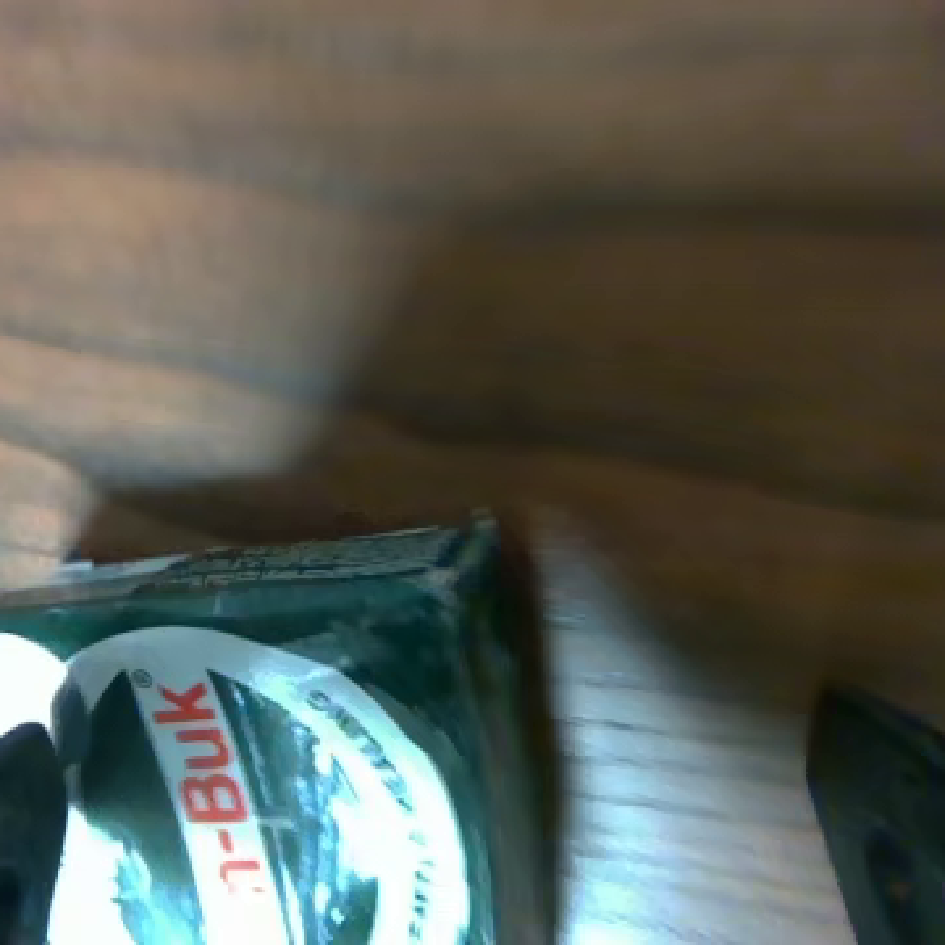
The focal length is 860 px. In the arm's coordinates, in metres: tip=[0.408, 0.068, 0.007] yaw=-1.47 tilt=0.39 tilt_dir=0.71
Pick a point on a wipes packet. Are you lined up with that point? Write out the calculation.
Wipes packet: pixel (274, 691)
Going straight down, the gripper lands at: (408, 781)
Offset right in the picture ≈ -0.012 m
Offset up in the picture ≈ 0.013 m
Picture right, in the arm's axes = (cos(yaw), sin(yaw)) = (cos(-1.47), sin(-1.47)) = (0.101, -0.995)
Picture up, in the arm's axes = (-sin(yaw), cos(yaw)) = (0.995, 0.101)
Move = offset right * picture right + offset up * picture up = -0.012 * (0.101, -0.995) + 0.013 * (0.995, 0.101) = (0.012, 0.013) m
Goal = tip + move = (0.408, 0.068) + (0.012, 0.013) = (0.420, 0.081) m
Length of the move = sqrt(0.012^2 + 0.013^2) = 0.018 m
Lined up (within 0.02 m)? 0.018 < 0.02, so yes
